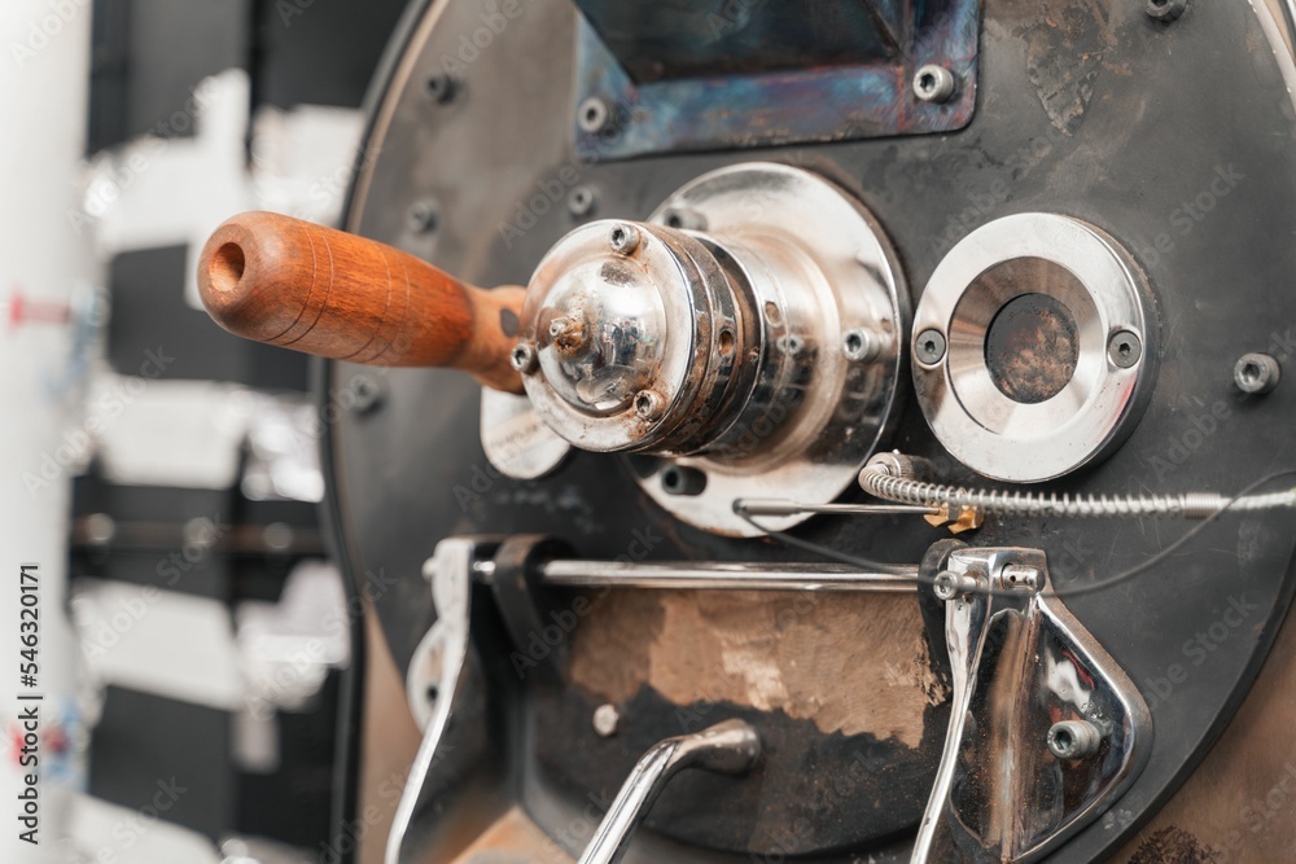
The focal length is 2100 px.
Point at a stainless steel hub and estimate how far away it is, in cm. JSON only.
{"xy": [722, 342], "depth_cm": 58.6}
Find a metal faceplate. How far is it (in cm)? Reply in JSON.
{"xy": [1089, 358], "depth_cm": 56.8}
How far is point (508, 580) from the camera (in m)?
0.658
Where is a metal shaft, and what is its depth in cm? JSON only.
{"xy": [718, 577], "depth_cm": 61.8}
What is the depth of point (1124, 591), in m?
0.568
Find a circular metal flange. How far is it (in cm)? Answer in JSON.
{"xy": [800, 345], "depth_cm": 60.7}
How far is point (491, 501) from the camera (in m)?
0.701
